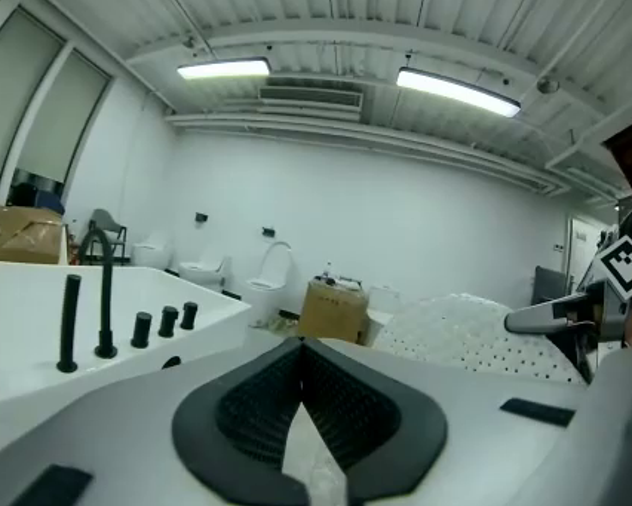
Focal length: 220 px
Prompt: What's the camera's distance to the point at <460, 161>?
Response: 277 cm

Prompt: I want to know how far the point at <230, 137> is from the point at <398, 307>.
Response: 369 cm

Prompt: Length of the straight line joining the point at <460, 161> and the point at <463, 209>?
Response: 71 cm

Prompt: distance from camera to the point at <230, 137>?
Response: 332 cm

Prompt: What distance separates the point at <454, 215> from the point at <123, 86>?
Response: 527 cm

